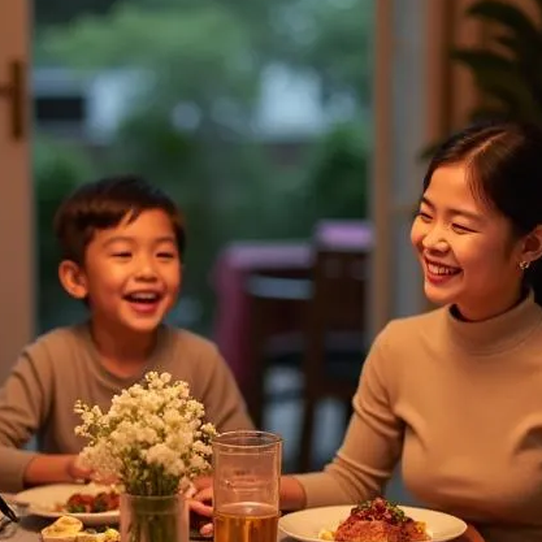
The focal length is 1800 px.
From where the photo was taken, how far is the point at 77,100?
1034 cm

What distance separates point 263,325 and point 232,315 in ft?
0.99

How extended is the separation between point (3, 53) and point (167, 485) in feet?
9.67

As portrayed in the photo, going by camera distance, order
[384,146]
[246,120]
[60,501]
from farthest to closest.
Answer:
[246,120]
[384,146]
[60,501]

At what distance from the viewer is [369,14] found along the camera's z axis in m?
9.92

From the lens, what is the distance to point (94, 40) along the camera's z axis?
32.8ft

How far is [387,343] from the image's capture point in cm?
272

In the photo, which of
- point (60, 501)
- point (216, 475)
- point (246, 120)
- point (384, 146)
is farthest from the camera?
point (246, 120)

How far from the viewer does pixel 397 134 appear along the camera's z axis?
16.2 feet

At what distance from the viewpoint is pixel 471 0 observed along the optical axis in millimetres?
4720

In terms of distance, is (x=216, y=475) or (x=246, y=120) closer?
(x=216, y=475)

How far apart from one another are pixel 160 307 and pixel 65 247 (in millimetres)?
204

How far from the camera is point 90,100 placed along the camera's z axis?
1029cm

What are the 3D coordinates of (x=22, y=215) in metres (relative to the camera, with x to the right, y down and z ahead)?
(-0.66, -0.15, 4.79)

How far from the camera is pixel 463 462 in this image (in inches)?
101

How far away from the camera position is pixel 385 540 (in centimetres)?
230

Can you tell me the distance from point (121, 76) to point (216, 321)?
206 cm

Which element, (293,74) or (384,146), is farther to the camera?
(293,74)

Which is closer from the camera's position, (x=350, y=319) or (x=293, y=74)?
(x=350, y=319)

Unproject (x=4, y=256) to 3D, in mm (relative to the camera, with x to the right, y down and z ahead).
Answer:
(-712, -39, 4793)

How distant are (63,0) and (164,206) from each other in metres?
7.73

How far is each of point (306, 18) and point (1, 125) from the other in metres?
5.51

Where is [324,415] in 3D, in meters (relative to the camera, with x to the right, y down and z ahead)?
(0.21, 0.58, 7.30)
